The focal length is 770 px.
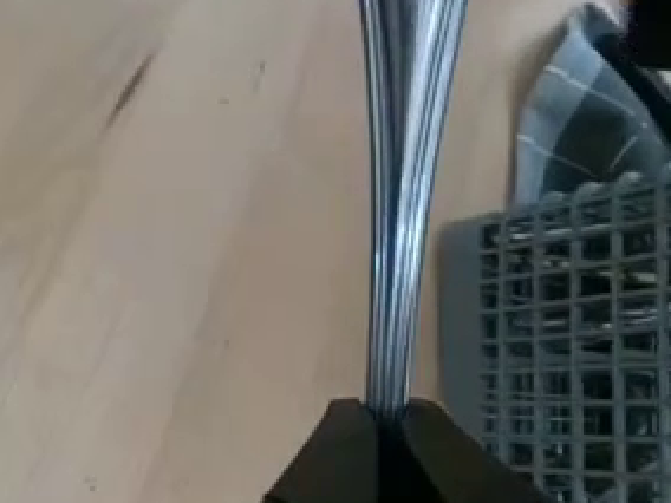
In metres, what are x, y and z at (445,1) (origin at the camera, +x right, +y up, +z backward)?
(0.012, 0.029, -0.091)

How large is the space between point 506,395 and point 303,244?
0.301 ft

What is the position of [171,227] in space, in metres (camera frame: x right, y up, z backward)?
(-0.050, 0.007, -0.232)

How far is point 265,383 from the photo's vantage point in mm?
247

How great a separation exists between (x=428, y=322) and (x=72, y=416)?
149 millimetres

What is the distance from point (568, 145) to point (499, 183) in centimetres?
4.1

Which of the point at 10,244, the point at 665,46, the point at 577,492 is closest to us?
the point at 665,46

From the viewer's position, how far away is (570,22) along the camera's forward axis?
41.7 cm

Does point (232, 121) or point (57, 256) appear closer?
point (57, 256)

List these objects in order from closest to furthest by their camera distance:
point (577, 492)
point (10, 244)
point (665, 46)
point (665, 46) → point (10, 244) → point (577, 492)

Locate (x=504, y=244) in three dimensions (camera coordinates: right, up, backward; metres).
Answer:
(0.062, 0.002, -0.287)

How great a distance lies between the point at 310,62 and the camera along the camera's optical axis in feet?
0.937

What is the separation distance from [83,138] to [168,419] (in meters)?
0.085

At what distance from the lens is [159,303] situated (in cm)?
22.5

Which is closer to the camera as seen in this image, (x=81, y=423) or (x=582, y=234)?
(x=81, y=423)

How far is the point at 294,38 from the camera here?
28.2 centimetres

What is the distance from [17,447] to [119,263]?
5.8 centimetres

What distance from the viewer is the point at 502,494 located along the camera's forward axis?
74mm

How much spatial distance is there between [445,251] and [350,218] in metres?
0.046

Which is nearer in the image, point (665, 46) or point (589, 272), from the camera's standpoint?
point (665, 46)

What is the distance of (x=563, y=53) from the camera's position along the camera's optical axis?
36.4 centimetres

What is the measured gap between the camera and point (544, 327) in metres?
0.271

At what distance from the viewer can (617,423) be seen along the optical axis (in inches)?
9.63
